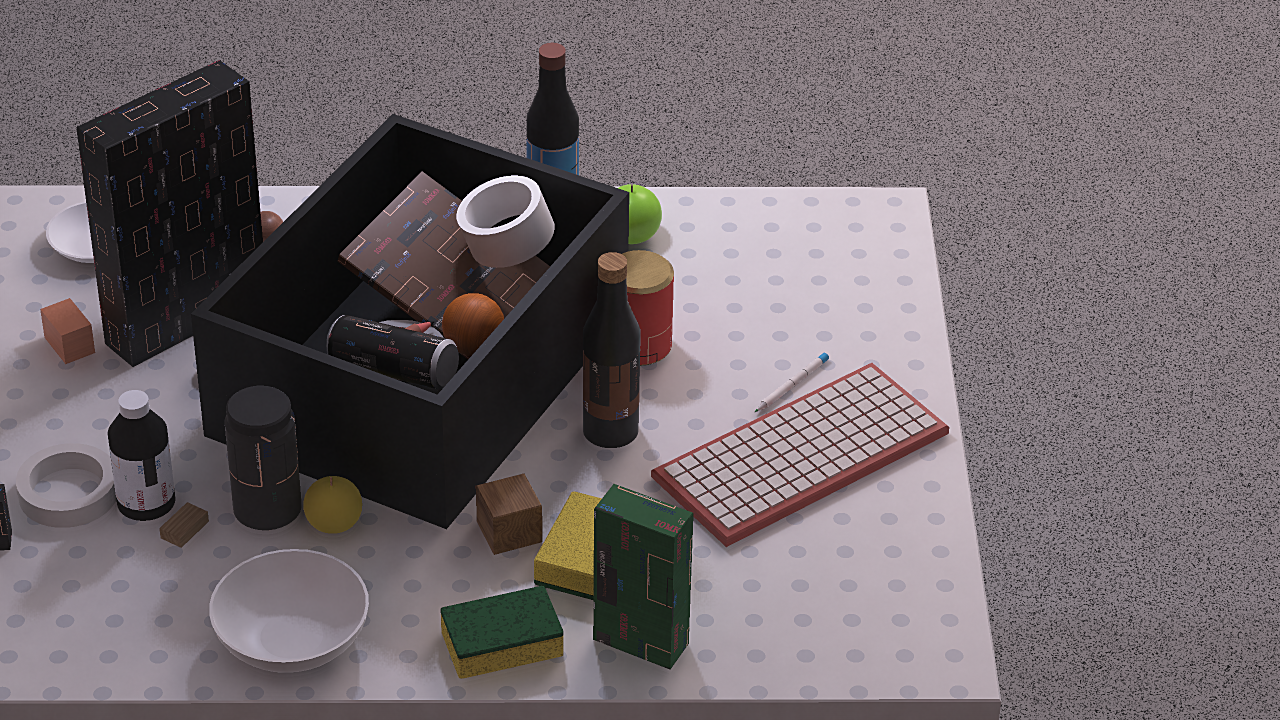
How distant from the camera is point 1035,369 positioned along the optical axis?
4.410 m

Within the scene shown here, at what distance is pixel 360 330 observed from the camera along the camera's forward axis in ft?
10.190

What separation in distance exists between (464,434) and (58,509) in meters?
0.425

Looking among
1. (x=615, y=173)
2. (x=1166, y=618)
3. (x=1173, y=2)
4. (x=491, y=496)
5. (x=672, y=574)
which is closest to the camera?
(x=672, y=574)

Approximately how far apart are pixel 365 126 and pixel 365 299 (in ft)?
4.931

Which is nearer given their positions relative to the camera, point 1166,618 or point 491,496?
point 491,496

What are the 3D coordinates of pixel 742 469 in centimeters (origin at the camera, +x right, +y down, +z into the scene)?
(10.8, 11.5, 315.2)

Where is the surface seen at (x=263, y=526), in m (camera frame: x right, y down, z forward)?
(-0.387, 0.171, 3.084)

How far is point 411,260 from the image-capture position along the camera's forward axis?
3.254 metres

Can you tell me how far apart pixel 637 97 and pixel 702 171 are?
0.224 metres

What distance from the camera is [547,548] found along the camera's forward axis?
3.032 m

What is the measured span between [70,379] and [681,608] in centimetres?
77.8

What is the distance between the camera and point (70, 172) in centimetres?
473.8

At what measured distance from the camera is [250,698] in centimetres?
291.7

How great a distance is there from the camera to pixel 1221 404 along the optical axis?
4357 mm

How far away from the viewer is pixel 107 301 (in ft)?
10.695
